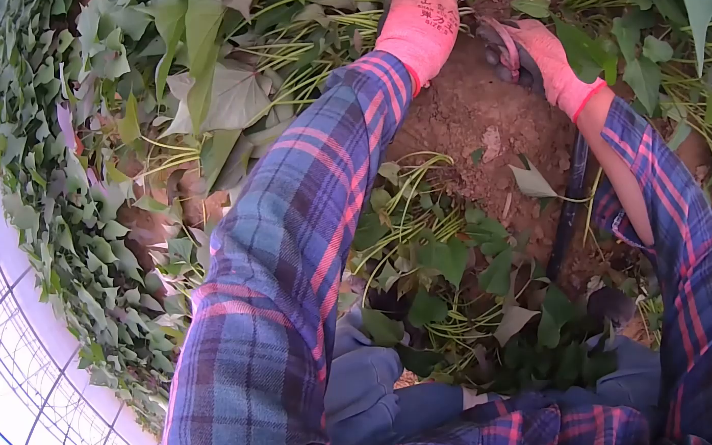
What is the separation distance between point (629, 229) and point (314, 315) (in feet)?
1.046

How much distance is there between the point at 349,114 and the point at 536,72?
0.671ft

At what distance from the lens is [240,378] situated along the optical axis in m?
0.128

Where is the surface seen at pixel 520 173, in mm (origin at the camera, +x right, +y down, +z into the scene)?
(194, -62, 338)

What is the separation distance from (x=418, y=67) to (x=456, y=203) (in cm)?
21.4

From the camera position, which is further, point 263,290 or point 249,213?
point 249,213

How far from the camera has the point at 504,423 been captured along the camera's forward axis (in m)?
0.162

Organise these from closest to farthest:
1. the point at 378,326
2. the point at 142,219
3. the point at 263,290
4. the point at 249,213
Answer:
the point at 263,290 < the point at 249,213 < the point at 378,326 < the point at 142,219

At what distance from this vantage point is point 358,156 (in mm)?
225

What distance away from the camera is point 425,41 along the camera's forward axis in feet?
0.900

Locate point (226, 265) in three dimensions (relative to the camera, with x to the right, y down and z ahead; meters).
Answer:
(-0.075, 0.023, 0.171)

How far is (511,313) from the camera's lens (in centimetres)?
34.9

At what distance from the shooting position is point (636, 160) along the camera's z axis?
7.62 inches

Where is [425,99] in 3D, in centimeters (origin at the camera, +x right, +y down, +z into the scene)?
(10.0, -18.4, 43.5)

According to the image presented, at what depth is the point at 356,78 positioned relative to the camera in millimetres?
238

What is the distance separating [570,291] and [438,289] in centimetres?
24.1

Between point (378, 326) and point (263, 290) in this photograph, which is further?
point (378, 326)

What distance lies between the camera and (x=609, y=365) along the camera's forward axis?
0.275 m

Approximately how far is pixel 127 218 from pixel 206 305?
0.752m

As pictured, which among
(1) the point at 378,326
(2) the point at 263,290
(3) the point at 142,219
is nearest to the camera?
(2) the point at 263,290

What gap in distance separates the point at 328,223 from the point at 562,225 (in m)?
0.377

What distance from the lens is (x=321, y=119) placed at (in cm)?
22.0
